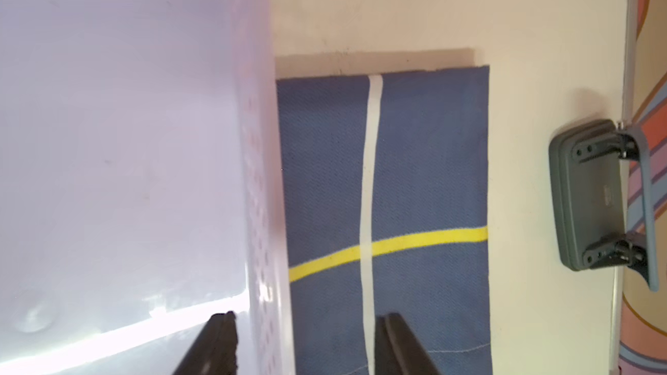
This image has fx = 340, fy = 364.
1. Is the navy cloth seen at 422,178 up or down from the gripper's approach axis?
down
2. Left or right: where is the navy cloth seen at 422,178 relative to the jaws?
right
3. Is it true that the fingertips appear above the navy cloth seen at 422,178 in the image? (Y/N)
N
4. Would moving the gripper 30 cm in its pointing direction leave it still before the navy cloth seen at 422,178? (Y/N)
N
